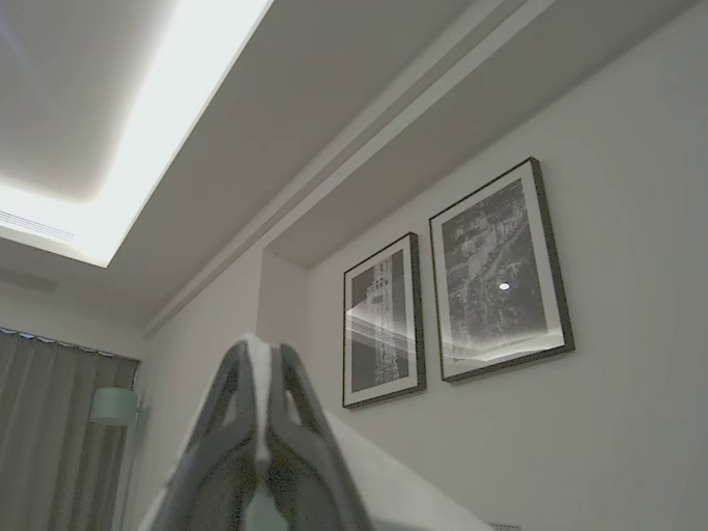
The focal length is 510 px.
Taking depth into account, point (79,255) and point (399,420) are 2.22 meters apart.
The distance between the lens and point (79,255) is 2.88 meters.
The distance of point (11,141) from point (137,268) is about 0.98 meters.
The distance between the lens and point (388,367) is 1.84 meters.
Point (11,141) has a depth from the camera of 2.33 meters.
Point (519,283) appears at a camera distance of 1.55 meters.
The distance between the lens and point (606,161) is 1.53 meters.
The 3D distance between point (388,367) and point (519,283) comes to 0.55 meters.
